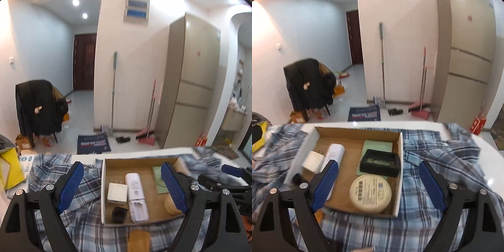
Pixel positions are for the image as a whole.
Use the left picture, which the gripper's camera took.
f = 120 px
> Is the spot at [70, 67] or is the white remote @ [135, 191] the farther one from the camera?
spot at [70, 67]
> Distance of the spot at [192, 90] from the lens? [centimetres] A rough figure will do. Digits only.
111
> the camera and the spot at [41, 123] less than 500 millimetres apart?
Nope.
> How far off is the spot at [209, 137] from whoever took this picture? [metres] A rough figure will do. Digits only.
1.55
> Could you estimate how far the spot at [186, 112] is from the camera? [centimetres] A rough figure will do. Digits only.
123
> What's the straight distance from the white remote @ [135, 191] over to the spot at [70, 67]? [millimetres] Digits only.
4156
